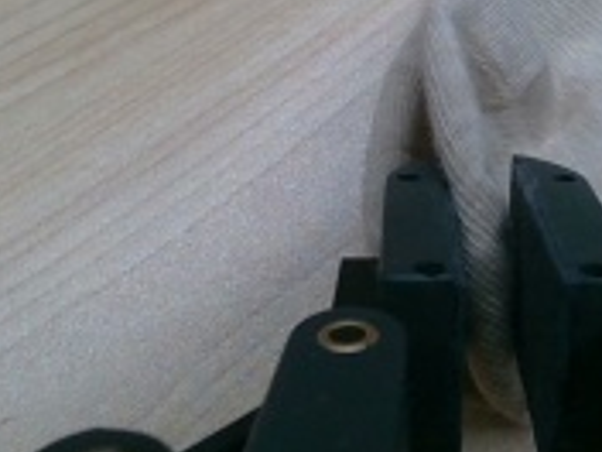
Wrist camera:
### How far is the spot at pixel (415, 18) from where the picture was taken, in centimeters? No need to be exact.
From where the picture was taken, the spot at pixel (415, 18) is about 14 cm away.

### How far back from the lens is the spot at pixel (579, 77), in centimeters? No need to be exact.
In this image, the depth of the spot at pixel (579, 77) is roughly 11 cm.

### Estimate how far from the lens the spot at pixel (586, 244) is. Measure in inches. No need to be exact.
The spot at pixel (586, 244) sits 3 in from the camera.

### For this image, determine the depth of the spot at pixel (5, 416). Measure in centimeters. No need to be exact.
The range from the camera to the spot at pixel (5, 416) is 12 cm.

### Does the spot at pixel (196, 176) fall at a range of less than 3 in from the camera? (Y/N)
N

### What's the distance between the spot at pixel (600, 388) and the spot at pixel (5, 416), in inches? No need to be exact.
The distance separating the spot at pixel (600, 388) and the spot at pixel (5, 416) is roughly 4 in.

